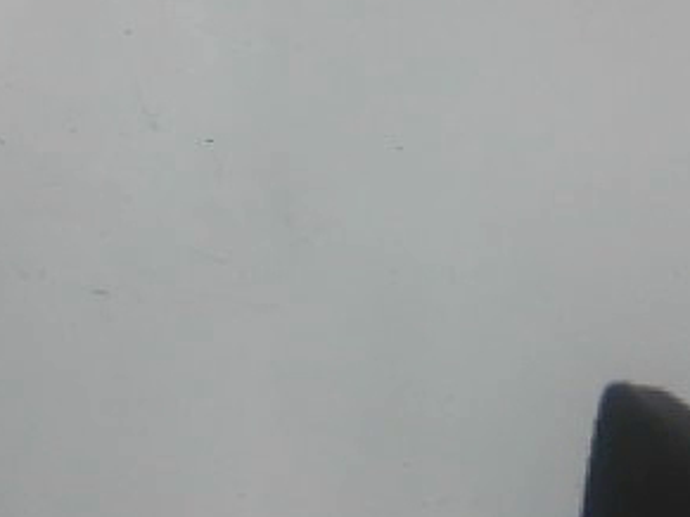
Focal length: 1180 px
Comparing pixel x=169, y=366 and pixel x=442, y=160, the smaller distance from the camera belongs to pixel x=169, y=366.
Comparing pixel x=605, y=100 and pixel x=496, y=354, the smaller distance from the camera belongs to pixel x=496, y=354.
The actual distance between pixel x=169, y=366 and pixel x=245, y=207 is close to 7.3 cm.
